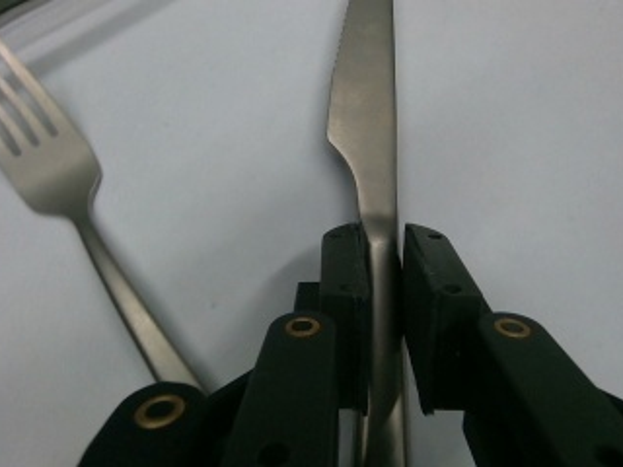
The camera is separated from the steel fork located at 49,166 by 13.5 centimeters.
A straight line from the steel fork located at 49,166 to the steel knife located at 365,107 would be 9.8 centimeters long.
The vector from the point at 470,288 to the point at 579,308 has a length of 5.8 centimeters.
